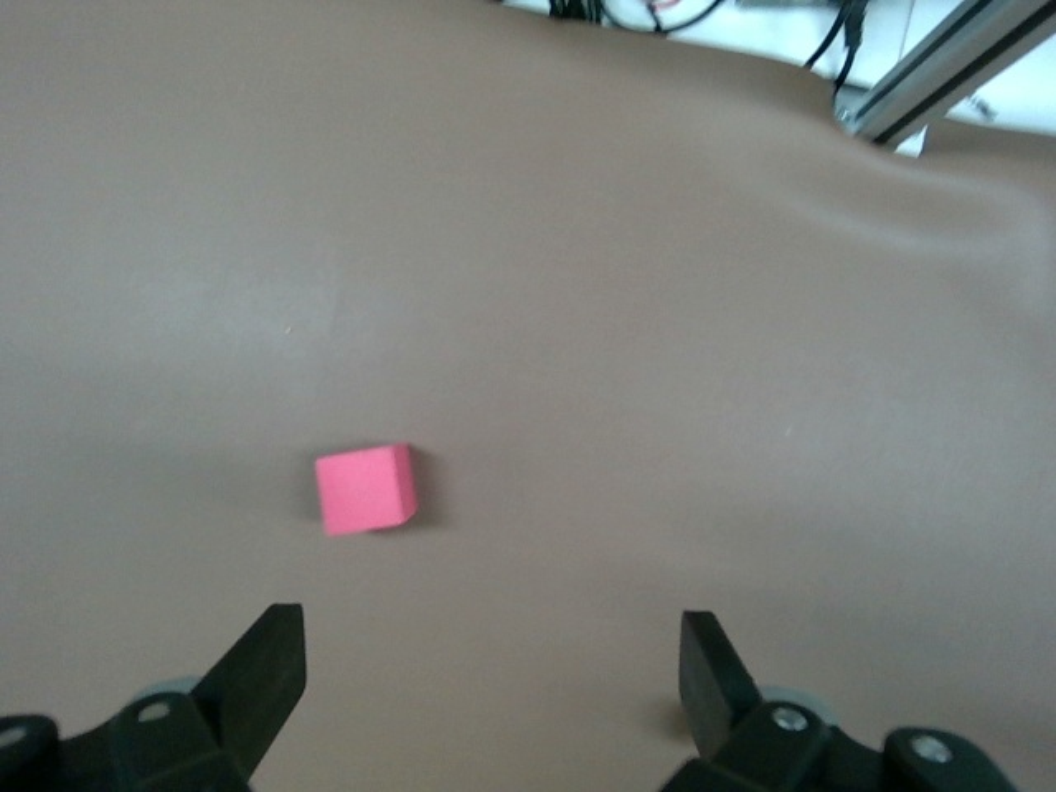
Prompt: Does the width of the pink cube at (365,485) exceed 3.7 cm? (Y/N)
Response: Y

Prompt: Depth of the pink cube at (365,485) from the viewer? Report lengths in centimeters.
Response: 48.0

